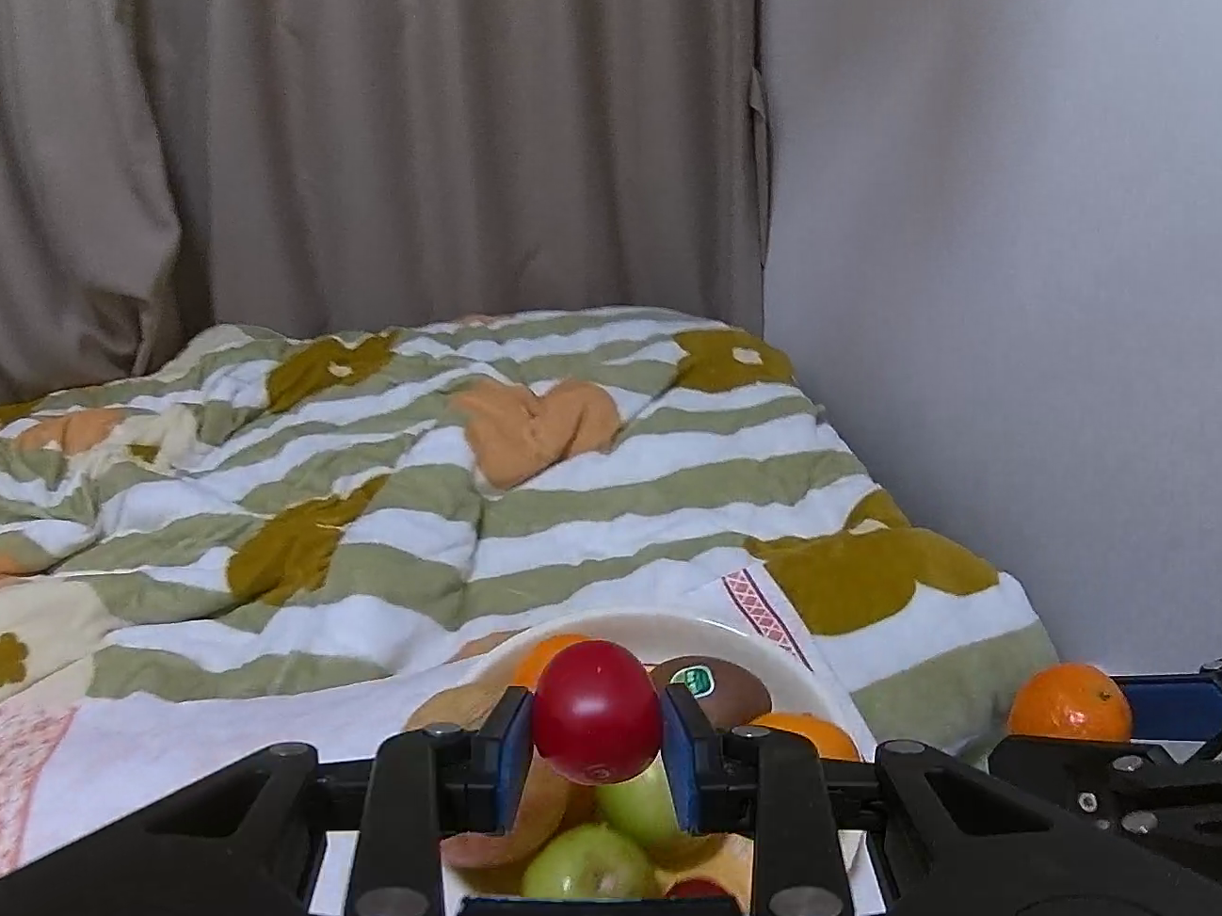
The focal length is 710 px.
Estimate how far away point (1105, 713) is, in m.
0.15
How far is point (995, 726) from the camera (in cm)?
52.3
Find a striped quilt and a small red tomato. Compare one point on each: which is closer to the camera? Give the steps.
Striped quilt: at (264, 519), depth ≈ 77.4 cm
Small red tomato: at (598, 727), depth ≈ 14.3 cm
Comparison: 14.3 < 77.4
Closer to the camera: small red tomato
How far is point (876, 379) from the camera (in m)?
1.02
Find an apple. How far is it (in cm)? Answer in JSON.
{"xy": [587, 862], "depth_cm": 24.4}
